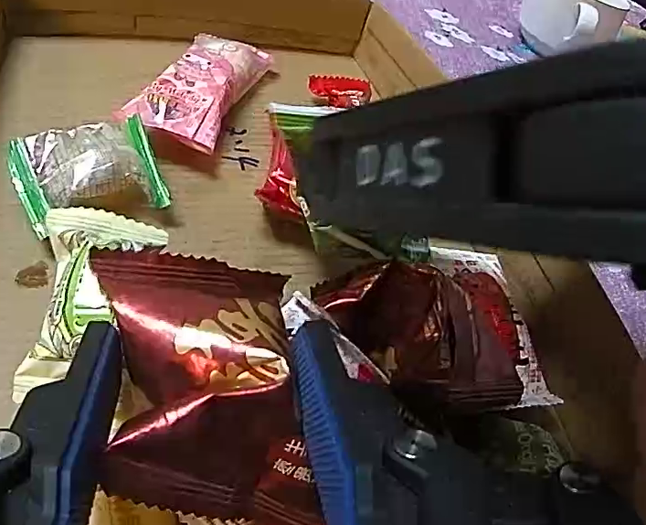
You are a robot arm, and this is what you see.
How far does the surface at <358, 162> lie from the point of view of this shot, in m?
0.076 meters.
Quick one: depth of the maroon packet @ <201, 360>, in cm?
11.4 centimeters.
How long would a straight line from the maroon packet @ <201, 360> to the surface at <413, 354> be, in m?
0.058 meters.
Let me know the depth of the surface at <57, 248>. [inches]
5.6 inches.
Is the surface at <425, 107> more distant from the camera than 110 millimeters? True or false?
False.
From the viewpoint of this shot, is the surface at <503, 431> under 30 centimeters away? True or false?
True.
